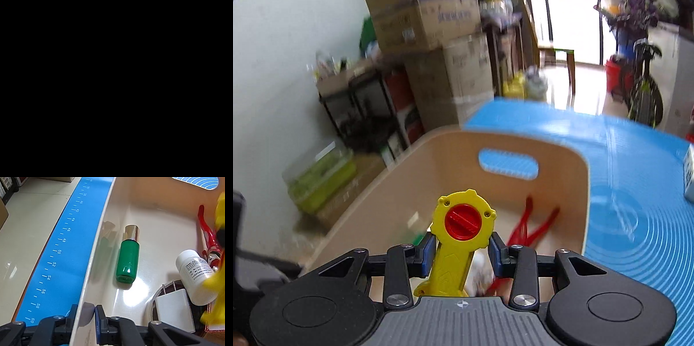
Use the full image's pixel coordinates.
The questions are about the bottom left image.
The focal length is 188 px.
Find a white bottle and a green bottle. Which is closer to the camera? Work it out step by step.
White bottle: at (196, 274), depth ≈ 15.6 cm
Green bottle: at (127, 259), depth ≈ 21.1 cm
Compare the depths: 15.6 < 21.1
Closer: white bottle
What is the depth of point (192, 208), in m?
0.253
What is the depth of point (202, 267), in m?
0.157
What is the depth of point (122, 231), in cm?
24.3
